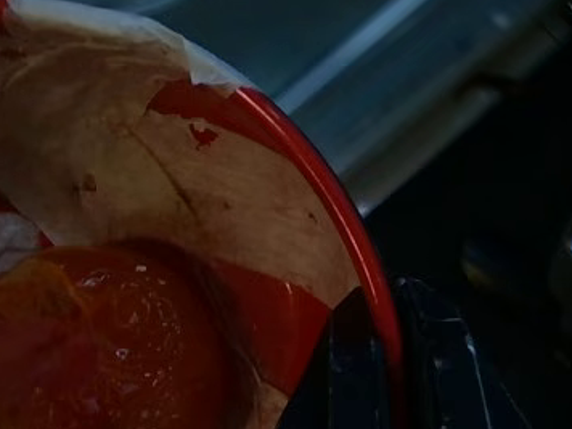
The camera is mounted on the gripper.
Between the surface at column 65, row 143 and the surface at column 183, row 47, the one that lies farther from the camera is the surface at column 65, row 143.
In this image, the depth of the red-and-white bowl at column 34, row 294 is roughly 13.5 cm.
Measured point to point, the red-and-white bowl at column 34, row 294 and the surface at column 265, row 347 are 4.8 cm apart.
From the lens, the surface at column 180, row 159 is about 13.1 cm away.
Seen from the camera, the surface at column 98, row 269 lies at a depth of 13.6 cm.
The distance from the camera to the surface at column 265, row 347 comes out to 13.9 cm.
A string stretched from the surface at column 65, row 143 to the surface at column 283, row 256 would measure 5.1 cm.
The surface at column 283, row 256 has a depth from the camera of 12.9 cm.
